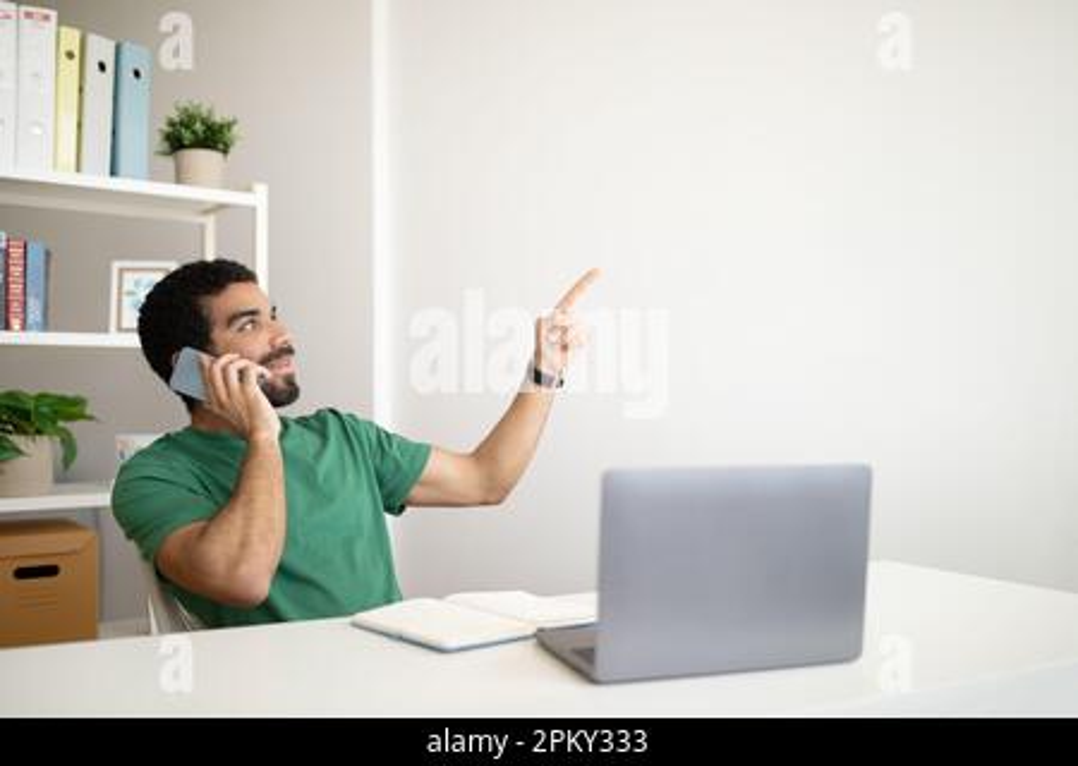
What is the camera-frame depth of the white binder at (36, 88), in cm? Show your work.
Opposite edges: (38, 7), (35, 170)
True size across the line of sight ≈ 36.8 cm
Apparent size = sqrt((38 - 35)^2 + (170 - 7)^2) = 163 px
Focal length ≈ 1010 px
Depth = focal length * true size / apparent size = 1010 * 36.8 / 163 = 228.0 cm
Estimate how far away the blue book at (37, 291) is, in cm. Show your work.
Opposite edges: (38, 241), (36, 331)
True size across the line of sight ≈ 21.2 cm
Apparent size = sqrt((38 - 36)^2 + (331 - 241)^2) = 90 px
Depth = focal length * true size / apparent size = 1010 * 21.2 / 90 = 237.9 cm
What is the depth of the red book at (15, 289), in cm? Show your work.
Opposite edges: (16, 238), (14, 331)
True size across the line of sight ≈ 21.5 cm
Apparent size = sqrt((16 - 14)^2 + (331 - 238)^2) = 93 px
Depth = focal length * true size / apparent size = 1010 * 21.5 / 93 = 233.5 cm
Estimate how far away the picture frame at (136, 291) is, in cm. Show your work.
Opposite edges: (134, 260), (134, 332)
True size across the line of sight ≈ 18.6 cm
Apparent size = 332 - 260 = 72 px
Depth = focal length * true size / apparent size = 1010 * 18.6 / 72 = 260.9 cm
